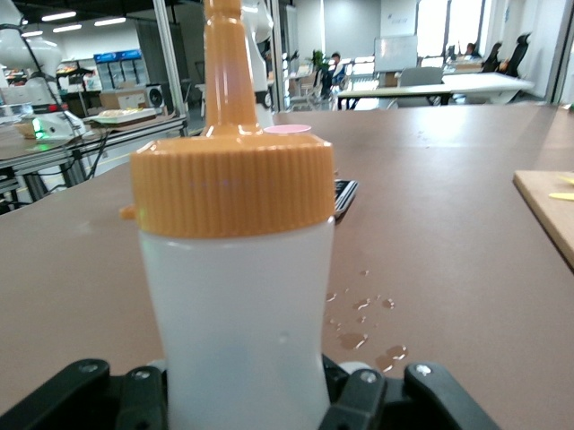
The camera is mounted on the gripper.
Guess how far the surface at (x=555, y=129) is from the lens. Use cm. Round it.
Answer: 97cm
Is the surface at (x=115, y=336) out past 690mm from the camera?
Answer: no
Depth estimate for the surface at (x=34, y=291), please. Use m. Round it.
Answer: 0.39m
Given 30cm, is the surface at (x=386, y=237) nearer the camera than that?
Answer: no
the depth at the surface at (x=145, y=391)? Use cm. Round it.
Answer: 10cm
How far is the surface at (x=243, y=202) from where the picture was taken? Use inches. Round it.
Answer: 3in
